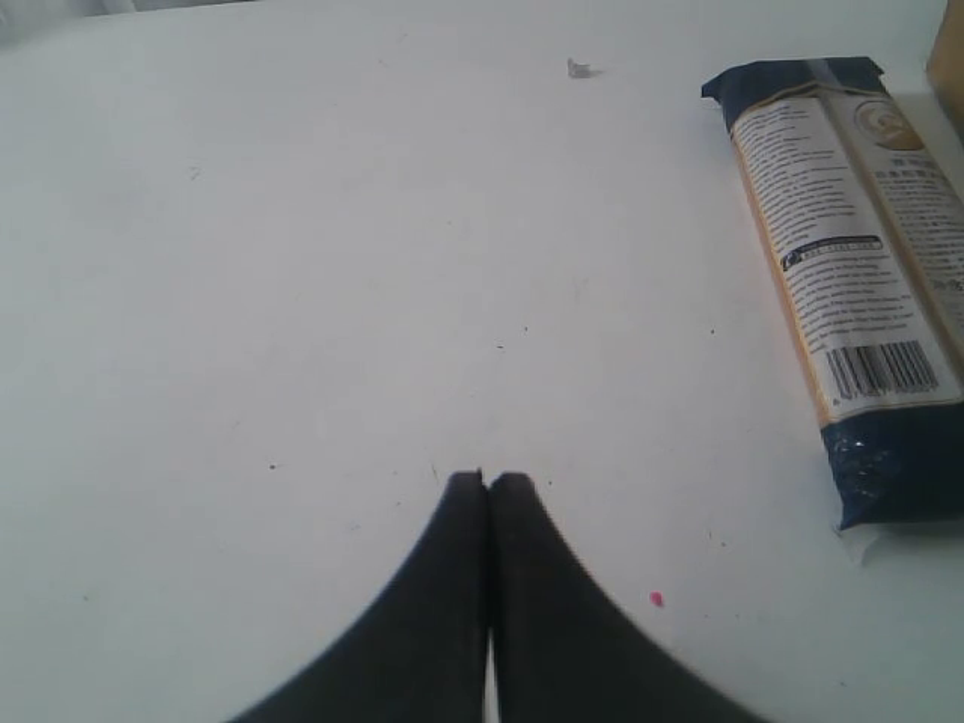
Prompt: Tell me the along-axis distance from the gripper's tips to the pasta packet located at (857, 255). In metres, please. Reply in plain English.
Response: Ignoring sideways offset, the pasta packet located at (857, 255) is ahead of the fingertips along the gripper's axis by 0.211 m.

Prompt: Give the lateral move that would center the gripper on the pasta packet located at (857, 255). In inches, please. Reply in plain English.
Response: For the fingers to line up with the pasta packet located at (857, 255), the hand should shift 6.3 in to the right.

